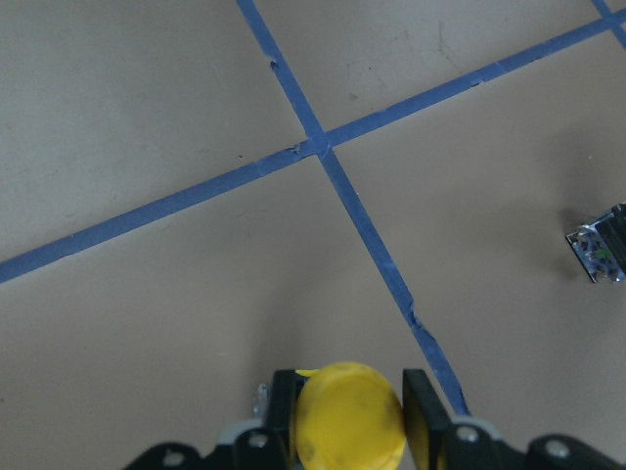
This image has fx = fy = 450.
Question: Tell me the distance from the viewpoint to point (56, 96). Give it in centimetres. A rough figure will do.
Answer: Around 25 centimetres

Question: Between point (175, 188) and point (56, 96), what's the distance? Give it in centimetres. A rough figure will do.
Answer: Around 9 centimetres

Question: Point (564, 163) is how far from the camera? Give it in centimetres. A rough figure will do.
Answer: Around 29 centimetres

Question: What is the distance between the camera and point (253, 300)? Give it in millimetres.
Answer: Around 239 millimetres

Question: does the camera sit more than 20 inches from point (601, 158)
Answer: No

